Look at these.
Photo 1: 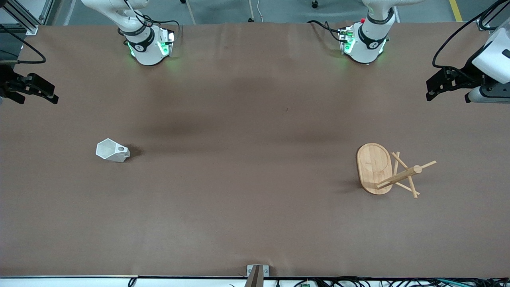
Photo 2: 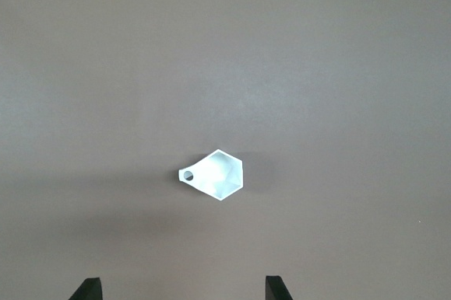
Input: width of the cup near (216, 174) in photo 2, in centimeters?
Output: 9.5 centimeters
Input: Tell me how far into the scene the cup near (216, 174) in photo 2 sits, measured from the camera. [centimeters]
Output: 56.3 centimeters
